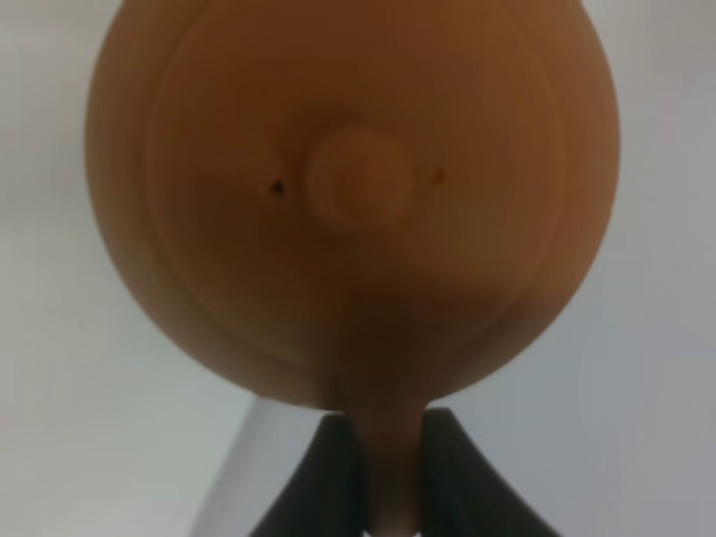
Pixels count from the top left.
point (21,34) or point (437,515) nearer camera = point (437,515)
further back: point (78,459) or point (19,218) = point (78,459)
point (474,464) distance from lens = 3.7 inches
viewer distance to point (351,448) = 4.0 inches
distance point (474,464) to point (68,186) = 6.3 inches
line length point (78,459) to point (21,34) = 8.0 inches
point (68,186) depth (from camera) = 8.1 inches
